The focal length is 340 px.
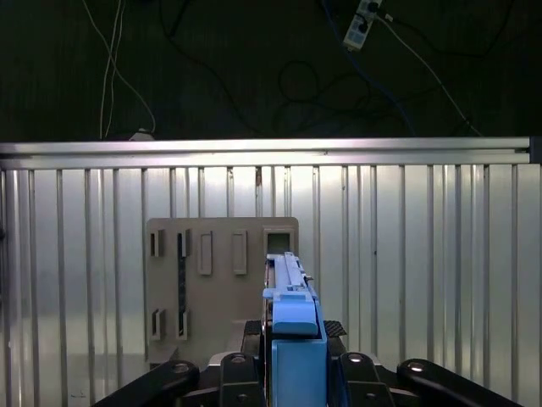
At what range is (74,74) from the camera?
130.4 centimetres

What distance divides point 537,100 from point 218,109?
4.076 feet

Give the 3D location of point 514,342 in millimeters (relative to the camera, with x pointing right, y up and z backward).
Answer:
(346, -191, -469)

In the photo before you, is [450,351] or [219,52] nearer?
[450,351]

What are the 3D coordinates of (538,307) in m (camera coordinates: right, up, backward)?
(0.378, -0.141, -0.467)

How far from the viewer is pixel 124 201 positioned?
0.469m

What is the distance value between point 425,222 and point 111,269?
44.5 centimetres

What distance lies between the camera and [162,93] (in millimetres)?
1301

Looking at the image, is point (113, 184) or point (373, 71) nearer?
point (113, 184)

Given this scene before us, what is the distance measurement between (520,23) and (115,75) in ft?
5.210

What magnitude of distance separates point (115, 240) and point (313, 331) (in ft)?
1.357

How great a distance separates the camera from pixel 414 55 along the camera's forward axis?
4.221 ft

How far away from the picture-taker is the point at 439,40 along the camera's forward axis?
1286 millimetres

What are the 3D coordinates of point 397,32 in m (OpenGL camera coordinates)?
(0.495, 0.671, -1.282)

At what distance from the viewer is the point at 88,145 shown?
46.6 centimetres

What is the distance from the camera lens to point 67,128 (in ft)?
4.285

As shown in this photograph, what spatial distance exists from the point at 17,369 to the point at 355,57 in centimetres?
133.5

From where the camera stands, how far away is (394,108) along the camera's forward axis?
1296 millimetres

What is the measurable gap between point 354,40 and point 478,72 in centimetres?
49.9

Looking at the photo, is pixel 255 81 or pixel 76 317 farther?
pixel 255 81

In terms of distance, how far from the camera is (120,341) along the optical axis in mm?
476
